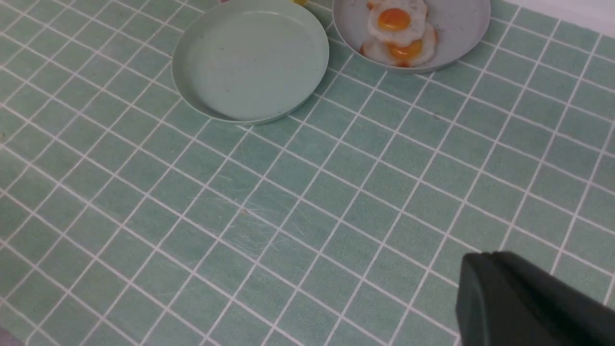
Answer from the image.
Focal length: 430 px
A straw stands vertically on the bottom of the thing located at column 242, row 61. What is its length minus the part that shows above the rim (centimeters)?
1.4

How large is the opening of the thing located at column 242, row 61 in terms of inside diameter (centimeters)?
17.8

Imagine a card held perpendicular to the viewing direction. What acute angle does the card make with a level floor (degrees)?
28

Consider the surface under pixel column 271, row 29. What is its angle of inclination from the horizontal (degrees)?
4

